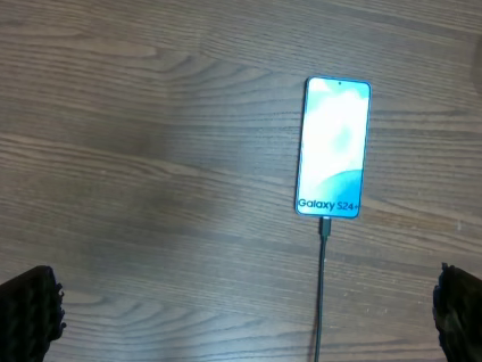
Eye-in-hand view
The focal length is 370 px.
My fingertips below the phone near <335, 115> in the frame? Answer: Yes.
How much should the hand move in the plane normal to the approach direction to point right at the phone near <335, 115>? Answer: Shift 11.2 cm right and 7.0 cm down.
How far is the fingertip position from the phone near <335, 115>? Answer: The gap is 35.4 cm.
